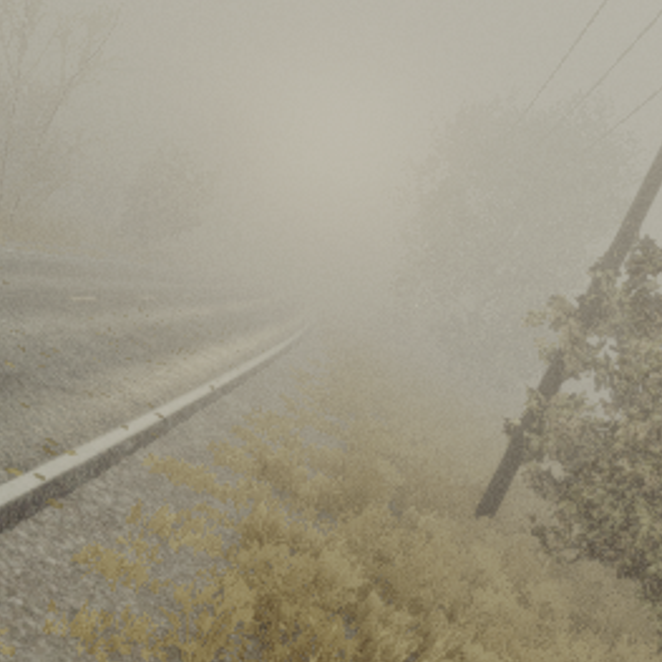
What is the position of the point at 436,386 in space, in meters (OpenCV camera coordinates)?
(3.75, 1.98, 32.06)

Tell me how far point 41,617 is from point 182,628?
3.65 ft

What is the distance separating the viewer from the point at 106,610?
5.59m

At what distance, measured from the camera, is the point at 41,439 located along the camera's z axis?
7657 mm

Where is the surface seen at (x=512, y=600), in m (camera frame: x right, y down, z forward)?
(1.75, 2.71, 8.89)

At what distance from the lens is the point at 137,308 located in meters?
18.7

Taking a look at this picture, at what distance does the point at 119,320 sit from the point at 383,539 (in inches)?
346

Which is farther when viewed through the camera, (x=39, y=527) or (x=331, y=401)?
(x=331, y=401)

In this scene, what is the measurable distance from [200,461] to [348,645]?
15.9ft

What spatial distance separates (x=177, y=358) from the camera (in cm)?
1487

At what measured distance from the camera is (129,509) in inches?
294

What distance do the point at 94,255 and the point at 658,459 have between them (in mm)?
23286

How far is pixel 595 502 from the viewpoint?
33.7 feet

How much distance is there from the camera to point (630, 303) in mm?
10826

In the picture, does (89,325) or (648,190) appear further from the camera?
(89,325)

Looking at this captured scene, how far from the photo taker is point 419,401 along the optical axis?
24.4 m

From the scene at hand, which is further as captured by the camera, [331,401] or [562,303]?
[331,401]

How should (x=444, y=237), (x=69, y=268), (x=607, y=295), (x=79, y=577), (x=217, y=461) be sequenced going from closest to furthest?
(x=79, y=577) → (x=217, y=461) → (x=607, y=295) → (x=69, y=268) → (x=444, y=237)

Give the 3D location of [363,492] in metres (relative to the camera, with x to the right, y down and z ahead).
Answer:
(0.34, 2.10, 11.12)

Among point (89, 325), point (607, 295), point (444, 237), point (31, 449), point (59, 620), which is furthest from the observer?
point (444, 237)

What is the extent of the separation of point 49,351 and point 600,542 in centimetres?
733
